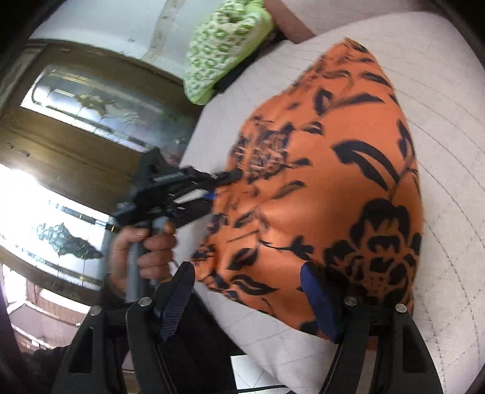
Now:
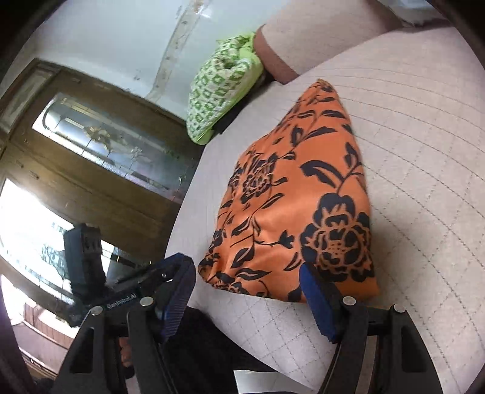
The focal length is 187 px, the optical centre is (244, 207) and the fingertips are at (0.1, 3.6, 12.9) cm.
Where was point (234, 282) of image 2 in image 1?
[229, 288]
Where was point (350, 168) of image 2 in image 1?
[406, 162]
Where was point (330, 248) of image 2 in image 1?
[368, 281]
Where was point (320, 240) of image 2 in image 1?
[356, 267]
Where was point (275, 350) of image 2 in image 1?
[279, 363]
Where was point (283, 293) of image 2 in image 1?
[294, 320]
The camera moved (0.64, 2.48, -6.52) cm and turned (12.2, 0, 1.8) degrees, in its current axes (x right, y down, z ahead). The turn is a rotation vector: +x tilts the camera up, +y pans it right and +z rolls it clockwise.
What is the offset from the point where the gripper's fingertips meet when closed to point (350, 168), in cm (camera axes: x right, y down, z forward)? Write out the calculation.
Same point in image 1: (406, 162)
Lens distortion: too large to triangulate
Depth ≈ 15.7 cm
Right of the camera ≈ 10.2 cm
Down from the camera ≈ -3.7 cm
Offset = (right, down, depth) - fingertips = (10.2, -3.7, 15.7) - (0.1, 3.6, 12.9) = (10.1, -7.3, 2.8) cm
Between the fingers? no
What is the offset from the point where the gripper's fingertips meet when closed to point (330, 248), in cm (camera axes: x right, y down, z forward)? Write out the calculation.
Same point in image 1: (368, 281)
Lens distortion: too large to triangulate
Depth ≈ 14.0 cm
Right of the camera ≈ 7.1 cm
Down from the camera ≈ 3.4 cm
Offset = (right, down, depth) - fingertips = (7.1, 3.4, 14.0) - (0.1, 3.6, 12.9) = (7.0, -0.2, 1.1) cm
Between the fingers? no
